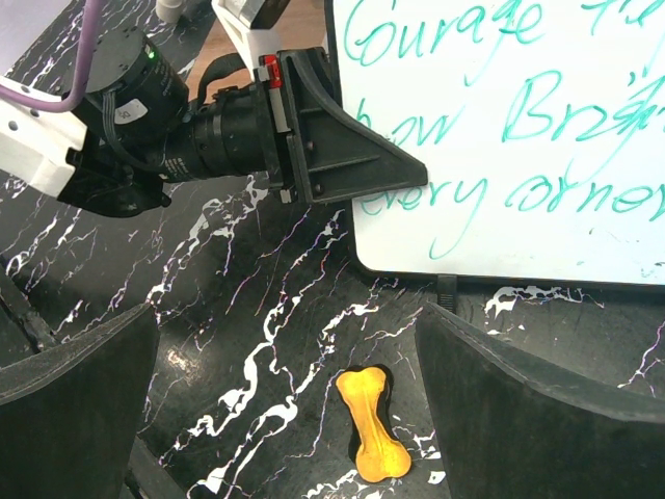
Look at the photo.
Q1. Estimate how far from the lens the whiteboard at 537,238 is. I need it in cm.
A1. 30.8cm

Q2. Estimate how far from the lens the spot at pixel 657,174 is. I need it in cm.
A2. 27.3cm

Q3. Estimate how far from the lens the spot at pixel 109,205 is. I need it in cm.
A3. 35.7cm

